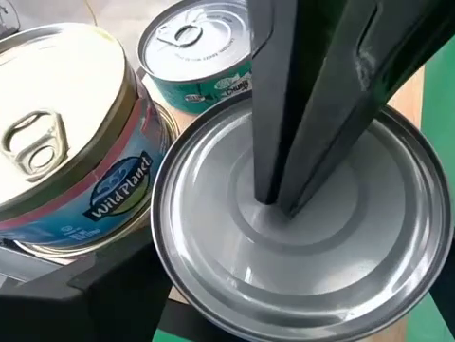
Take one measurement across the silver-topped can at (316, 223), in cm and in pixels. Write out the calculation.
Real size ≈ 7.8 cm
Edge pixels: (151, 213), (452, 232)
Size in the image = √((452 − 151)² + (232 − 213)²) = 302 px
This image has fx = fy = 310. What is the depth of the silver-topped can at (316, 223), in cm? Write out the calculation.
Distance from the camera = focal length × real size ÷ size in the image = 310 × 7.8 ÷ 302 = 8.0 cm
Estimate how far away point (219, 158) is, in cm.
9.0
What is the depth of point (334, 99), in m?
0.065
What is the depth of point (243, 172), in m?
0.088
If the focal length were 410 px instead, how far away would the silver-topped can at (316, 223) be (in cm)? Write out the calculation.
Distance from the camera = focal length × real size ÷ size in the image = 410 × 7.8 ÷ 302 = 10.6 cm
